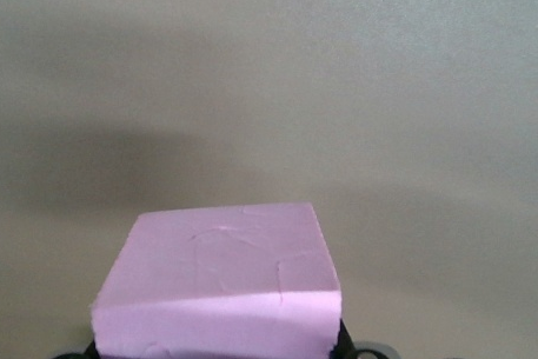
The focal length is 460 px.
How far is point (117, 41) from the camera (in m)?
0.29
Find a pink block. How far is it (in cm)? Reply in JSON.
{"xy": [217, 311], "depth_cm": 11.4}
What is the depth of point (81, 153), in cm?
31.3
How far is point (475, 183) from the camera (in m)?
0.33
